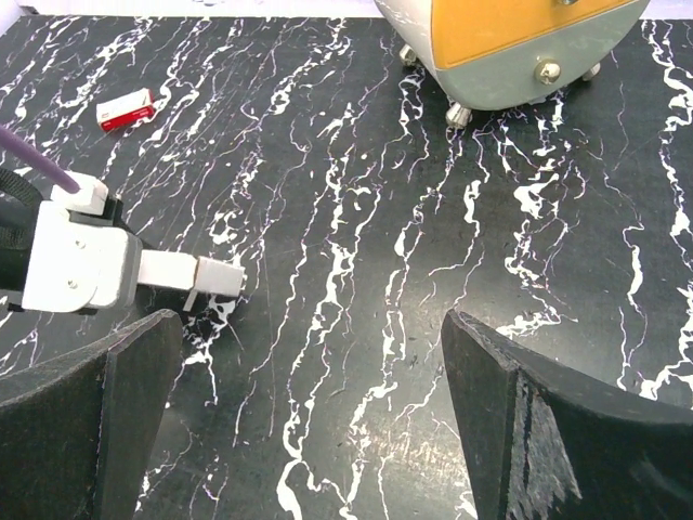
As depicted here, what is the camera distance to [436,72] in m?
0.425

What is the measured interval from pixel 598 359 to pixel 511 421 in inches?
12.29

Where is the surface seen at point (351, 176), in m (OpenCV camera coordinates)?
(0.005, -0.088, 0.495)

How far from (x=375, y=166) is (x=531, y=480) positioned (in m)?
0.435

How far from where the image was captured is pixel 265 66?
2.032ft

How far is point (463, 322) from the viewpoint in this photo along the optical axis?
13.0cm

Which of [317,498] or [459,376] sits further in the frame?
[317,498]

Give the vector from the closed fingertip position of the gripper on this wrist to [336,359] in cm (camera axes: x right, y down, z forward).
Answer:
(0.3, 6.3, 24.1)

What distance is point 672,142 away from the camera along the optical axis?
458mm

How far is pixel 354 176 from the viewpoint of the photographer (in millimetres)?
495

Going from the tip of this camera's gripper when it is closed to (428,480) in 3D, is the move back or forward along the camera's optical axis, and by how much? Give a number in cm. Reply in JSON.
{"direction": "forward", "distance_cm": 18.3}

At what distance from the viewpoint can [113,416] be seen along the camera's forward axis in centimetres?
10.0

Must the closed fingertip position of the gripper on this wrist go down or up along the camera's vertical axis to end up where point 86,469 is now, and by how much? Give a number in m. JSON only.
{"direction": "down", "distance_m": 0.022}

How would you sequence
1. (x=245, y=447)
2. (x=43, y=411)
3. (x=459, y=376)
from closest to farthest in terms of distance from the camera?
(x=43, y=411) → (x=459, y=376) → (x=245, y=447)

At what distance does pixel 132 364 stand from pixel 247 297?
0.326 m

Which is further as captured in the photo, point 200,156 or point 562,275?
point 200,156

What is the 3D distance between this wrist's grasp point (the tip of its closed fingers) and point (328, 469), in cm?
23.9

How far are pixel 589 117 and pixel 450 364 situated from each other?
0.450m

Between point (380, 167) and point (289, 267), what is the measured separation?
0.479ft

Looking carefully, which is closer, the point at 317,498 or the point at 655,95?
the point at 317,498

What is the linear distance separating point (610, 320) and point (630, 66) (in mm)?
315

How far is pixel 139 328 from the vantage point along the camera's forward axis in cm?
12.3

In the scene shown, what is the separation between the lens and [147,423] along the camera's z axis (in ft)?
0.394

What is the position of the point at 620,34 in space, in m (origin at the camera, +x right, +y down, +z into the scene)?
(0.264, -0.217, 0.457)

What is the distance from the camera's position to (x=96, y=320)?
444 mm

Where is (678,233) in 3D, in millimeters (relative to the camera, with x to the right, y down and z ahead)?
(284, -23, 407)

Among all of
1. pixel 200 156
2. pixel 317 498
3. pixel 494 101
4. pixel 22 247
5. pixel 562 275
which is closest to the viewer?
pixel 22 247
